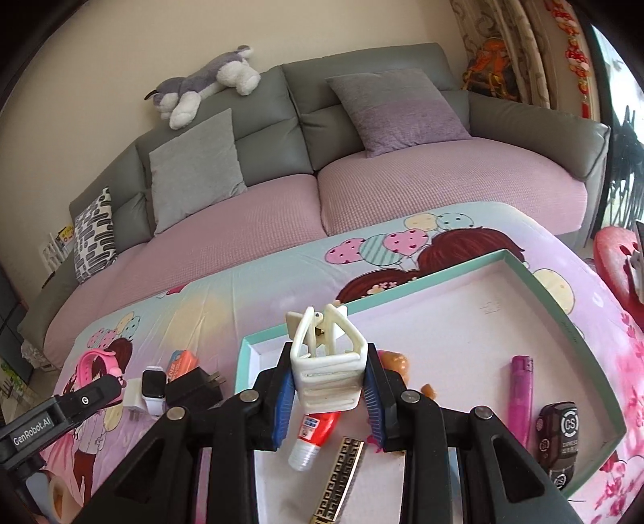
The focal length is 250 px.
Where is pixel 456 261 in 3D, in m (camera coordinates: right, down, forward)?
(0.156, -0.028, 0.268)

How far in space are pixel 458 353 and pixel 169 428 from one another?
20.7cm

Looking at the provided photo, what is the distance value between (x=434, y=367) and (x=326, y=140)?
87.3cm

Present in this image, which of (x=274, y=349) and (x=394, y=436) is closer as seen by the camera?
(x=394, y=436)

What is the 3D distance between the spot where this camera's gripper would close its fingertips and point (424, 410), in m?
0.068

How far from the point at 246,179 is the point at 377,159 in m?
0.485

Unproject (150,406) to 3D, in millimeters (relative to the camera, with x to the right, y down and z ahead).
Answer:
(-193, 134, 196)

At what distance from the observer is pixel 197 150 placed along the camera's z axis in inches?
28.46

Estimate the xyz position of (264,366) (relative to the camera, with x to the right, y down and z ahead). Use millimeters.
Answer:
(-63, 82, 236)

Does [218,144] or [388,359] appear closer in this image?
[388,359]

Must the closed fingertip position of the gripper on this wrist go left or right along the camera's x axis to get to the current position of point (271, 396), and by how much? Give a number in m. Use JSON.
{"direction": "left", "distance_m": 0.020}

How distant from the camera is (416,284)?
22.3 centimetres

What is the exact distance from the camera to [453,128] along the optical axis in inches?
25.68

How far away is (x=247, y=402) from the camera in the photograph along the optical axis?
7.4 cm

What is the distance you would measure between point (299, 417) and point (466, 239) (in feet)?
0.936

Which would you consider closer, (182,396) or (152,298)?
(182,396)

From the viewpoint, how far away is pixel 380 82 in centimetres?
64.6

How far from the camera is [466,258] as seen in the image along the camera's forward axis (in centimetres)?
26.5

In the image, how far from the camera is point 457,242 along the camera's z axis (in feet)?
0.943

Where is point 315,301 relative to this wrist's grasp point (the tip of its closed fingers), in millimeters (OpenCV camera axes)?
(-14, -17, 160)

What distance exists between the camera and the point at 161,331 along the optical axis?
12.96 inches

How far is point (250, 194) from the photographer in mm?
737

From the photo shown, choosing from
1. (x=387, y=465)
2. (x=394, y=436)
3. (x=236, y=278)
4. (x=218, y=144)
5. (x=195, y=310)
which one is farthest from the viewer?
(x=218, y=144)

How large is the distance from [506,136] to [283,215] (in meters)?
0.848

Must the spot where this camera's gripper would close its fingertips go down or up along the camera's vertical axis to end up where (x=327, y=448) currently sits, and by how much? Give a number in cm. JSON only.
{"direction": "down", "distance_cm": 9.0}

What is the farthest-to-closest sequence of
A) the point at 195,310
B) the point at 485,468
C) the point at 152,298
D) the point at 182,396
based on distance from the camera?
the point at 152,298 > the point at 195,310 > the point at 182,396 > the point at 485,468

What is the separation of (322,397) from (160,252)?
726mm
